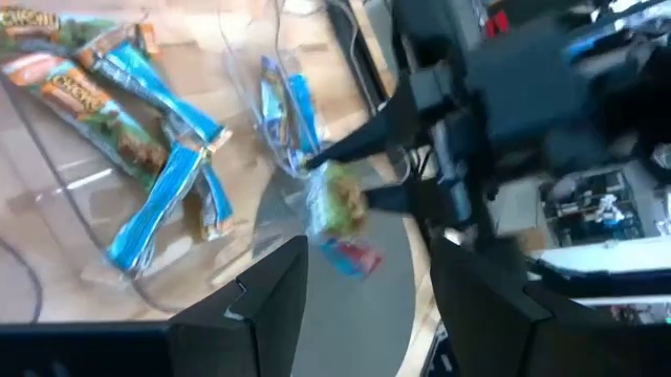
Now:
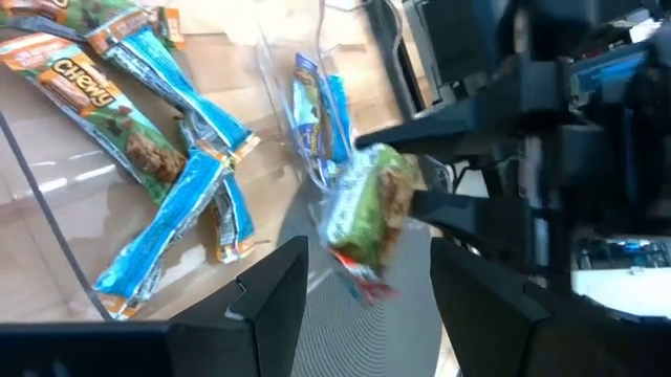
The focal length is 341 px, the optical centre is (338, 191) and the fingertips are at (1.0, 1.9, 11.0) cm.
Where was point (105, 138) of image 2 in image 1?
[98, 139]
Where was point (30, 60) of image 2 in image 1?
[32, 76]
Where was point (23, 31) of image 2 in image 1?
[23, 53]
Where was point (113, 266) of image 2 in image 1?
[114, 242]
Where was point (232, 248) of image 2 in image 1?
[214, 228]
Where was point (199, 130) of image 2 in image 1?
[178, 127]
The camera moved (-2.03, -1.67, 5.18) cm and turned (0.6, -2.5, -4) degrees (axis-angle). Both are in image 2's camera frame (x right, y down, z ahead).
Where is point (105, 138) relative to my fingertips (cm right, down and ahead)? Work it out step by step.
In image 1: (98, 139)
Lens distortion: small
Corrected for the turn = (98, 139) rotated by (-0.6, 2.5, 4) degrees = (124, 128)
Disparity in x = 124 − 105 = 19 px
Pixels from centre = 124 − 338 = -214 px
Depth = (focal length × move right − pixels from centre × move ahead) / disparity = (341 × (-2.03) − (-214) × 5.18) / 19 = (-692.23 − (-1108.52)) / 19 = 416.29 / 19 = 21.9 cm
Right of the camera ≈ -15.1 cm
Down from the camera ≈ -3.5 cm
From the fingertips = (right, down, depth) − fingertips = (-15.1, -3.5, 21.9) − (1.0, 1.9, 11.0) = (-16.1, -5.4, 10.9) cm
Between the fingers? no
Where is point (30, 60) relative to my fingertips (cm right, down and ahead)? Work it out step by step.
In image 1: (32, 76)
Lens distortion: small
Corrected for the turn = (32, 76) rotated by (-0.6, 2.5, 4) degrees = (67, 64)
Disparity in x = 67 − 30 = 37 px
Pixels from centre = 67 − 338 = -271 px
Depth = (focal length × move right − pixels from centre × move ahead) / disparity = (341 × (-2.03) − (-271) × 5.18) / 37 = (-692.23 − (-1403.78)) / 37 = 711.55 / 37 = 19.2 cm
Right of the camera ≈ -17.6 cm
Down from the camera ≈ -7.5 cm
From the fingertips = (right, down, depth) − fingertips = (-17.6, -7.5, 19.2) − (1.0, 1.9, 11.0) = (-18.6, -9.4, 8.2) cm
Between the fingers? no
